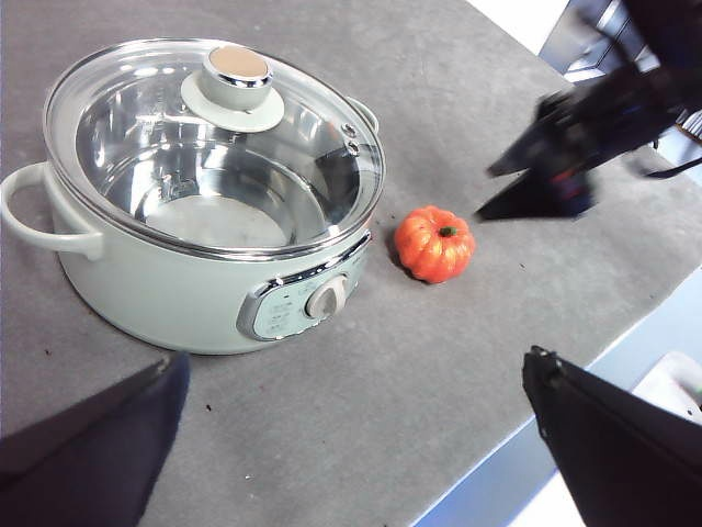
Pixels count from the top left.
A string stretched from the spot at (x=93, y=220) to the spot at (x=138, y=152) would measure 13.5 centimetres.
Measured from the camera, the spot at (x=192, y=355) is 40.5 centimetres away.
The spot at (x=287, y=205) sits 47.4 centimetres from the camera.
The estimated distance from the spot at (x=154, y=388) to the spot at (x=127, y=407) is 1.0 centimetres.
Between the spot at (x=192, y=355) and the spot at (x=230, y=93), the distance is 20.8 centimetres.
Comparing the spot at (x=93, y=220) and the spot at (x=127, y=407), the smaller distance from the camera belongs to the spot at (x=127, y=407).
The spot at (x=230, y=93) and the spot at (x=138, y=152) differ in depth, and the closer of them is the spot at (x=230, y=93).
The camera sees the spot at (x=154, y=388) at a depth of 10.9 centimetres.
